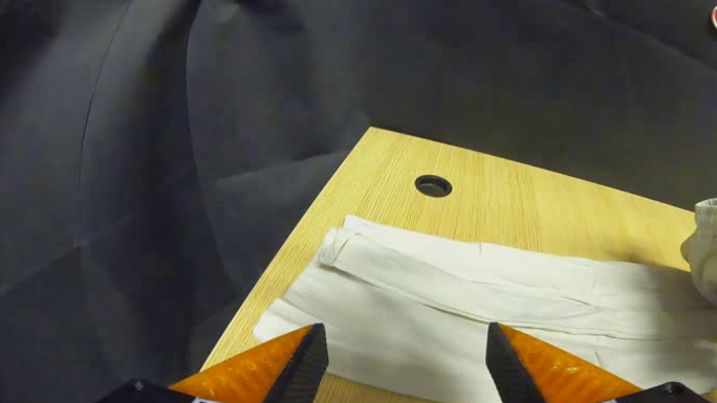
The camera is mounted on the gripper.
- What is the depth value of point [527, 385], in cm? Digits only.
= 8.2
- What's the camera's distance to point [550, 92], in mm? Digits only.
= 314
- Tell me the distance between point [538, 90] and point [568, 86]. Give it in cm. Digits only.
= 3.7
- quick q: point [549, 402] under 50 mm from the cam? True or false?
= False.
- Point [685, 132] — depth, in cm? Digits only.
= 25.8
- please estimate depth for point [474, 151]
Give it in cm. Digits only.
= 41.9
